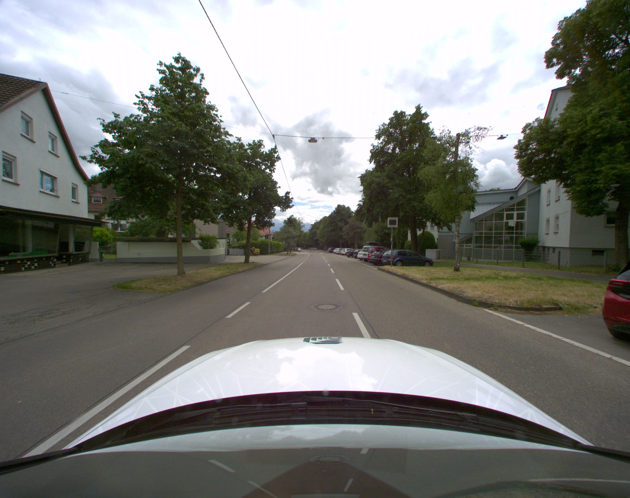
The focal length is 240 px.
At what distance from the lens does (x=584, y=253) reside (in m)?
16.5

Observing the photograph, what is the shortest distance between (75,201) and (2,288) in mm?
14085

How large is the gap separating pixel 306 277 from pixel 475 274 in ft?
26.3

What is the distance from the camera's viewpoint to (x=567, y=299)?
597cm

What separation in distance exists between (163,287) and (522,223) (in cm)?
3268

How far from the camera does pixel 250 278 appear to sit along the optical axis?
12050 millimetres

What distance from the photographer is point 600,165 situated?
437 inches

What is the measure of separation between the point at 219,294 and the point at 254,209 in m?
13.1

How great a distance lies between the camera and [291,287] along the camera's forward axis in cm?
903

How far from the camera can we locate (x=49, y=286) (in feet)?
27.4

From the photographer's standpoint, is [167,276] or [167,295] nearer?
[167,295]

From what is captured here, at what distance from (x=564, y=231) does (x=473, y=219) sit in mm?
9796

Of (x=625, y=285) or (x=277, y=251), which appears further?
(x=277, y=251)

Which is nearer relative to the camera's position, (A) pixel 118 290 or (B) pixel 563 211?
(A) pixel 118 290

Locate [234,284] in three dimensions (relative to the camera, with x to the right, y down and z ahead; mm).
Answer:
(-3638, 1568, 10095)

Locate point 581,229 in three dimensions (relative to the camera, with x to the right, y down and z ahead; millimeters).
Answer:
(18342, -1258, 16523)

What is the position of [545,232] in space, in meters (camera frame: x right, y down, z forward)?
(21.83, -1.41, 22.74)

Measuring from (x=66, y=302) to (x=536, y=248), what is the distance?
115 ft

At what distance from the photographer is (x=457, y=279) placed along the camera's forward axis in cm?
925

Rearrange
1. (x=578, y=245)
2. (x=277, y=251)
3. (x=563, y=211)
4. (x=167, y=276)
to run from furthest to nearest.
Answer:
(x=277, y=251)
(x=563, y=211)
(x=578, y=245)
(x=167, y=276)

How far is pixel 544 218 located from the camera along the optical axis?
23.1 meters

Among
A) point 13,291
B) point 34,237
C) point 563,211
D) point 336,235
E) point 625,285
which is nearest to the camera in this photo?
point 625,285

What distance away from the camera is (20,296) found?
6712mm
